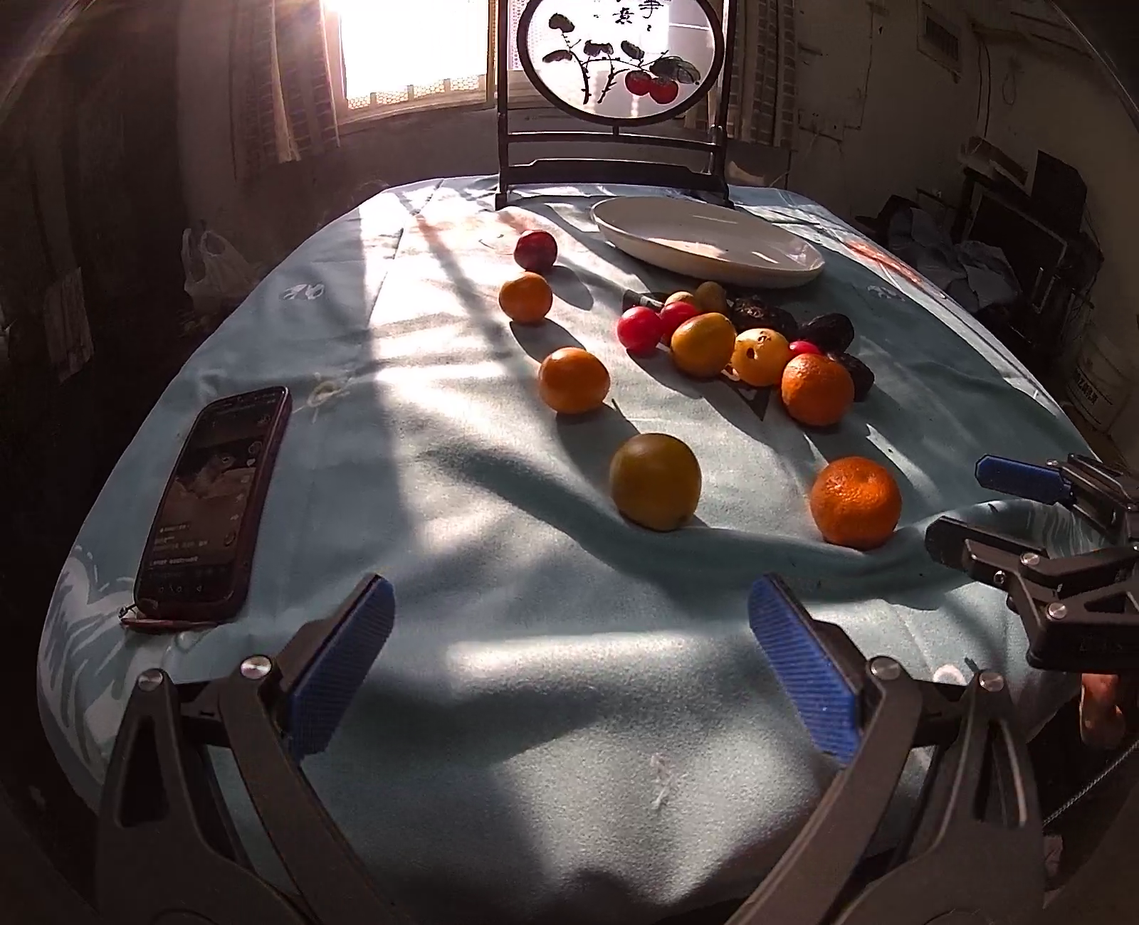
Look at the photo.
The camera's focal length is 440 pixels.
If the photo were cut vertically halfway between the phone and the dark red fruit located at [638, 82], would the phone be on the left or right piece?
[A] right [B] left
B

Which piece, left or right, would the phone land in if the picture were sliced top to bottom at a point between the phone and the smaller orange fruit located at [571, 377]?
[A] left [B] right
A

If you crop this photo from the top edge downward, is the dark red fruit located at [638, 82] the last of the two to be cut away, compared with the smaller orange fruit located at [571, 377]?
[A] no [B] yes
A

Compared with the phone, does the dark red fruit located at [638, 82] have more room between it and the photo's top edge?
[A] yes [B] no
B

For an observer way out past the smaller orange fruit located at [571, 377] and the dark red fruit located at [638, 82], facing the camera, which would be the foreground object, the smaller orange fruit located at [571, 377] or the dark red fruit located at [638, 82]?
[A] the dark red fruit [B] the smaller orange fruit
A

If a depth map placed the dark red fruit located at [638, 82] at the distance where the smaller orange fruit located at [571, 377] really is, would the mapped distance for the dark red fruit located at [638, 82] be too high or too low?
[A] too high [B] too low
B

